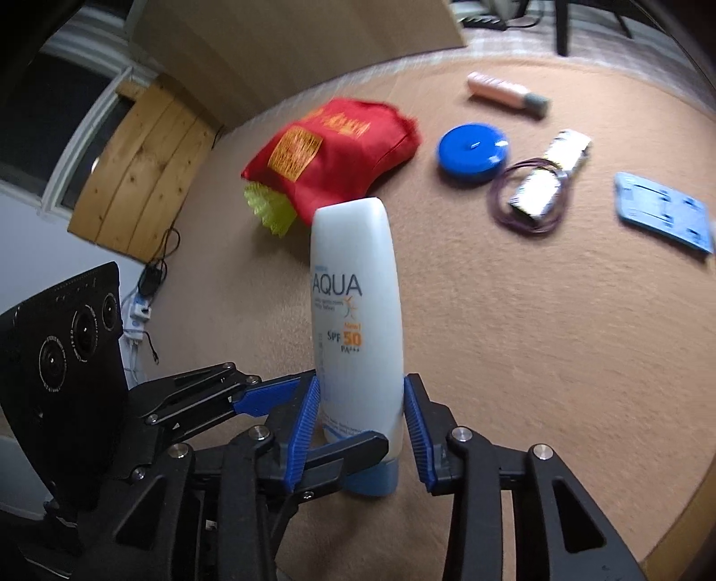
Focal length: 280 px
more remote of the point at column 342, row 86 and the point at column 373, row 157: The point at column 342, row 86.
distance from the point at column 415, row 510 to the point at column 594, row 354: 11.5 centimeters.
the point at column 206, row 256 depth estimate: 32.4 centimeters.
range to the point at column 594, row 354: 8.7 centimeters.
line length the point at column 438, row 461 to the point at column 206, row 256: 36.0 centimeters.
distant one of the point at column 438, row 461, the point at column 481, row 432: The point at column 481, row 432.
